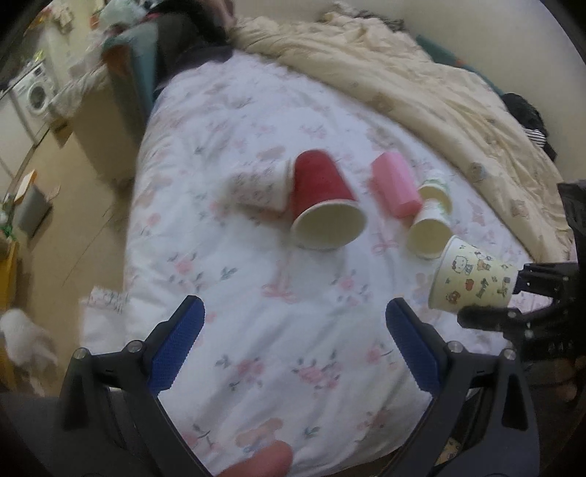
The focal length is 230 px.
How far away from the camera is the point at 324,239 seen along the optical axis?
270 mm

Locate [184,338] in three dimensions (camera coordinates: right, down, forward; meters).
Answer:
(-0.049, 0.046, 0.084)

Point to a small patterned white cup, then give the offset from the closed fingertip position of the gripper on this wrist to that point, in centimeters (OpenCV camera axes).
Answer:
[260, 187], offset (-3.9, -9.1, 12.7)

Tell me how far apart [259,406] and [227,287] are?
135 mm

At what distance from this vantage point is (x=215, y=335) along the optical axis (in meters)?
0.21

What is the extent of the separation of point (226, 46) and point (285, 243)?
0.89 metres

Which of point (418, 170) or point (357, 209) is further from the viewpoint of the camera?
point (418, 170)

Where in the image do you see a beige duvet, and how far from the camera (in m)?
[421,92], 0.487 m

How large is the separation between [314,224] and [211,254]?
0.414ft

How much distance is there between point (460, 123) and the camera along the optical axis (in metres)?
0.46

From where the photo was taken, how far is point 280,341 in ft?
0.72

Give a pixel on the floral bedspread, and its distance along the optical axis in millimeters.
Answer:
(256,294), 242 millimeters

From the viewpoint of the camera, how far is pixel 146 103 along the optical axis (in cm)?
35.2

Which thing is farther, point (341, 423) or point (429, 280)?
point (429, 280)

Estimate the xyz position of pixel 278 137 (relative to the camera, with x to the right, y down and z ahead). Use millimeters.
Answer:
(-29, -176, 380)

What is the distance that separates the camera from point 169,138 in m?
0.33

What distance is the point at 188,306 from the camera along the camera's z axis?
0.10m

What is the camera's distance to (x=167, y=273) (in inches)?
8.86

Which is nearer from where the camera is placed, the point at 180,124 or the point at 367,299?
the point at 367,299

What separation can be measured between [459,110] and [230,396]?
885 mm
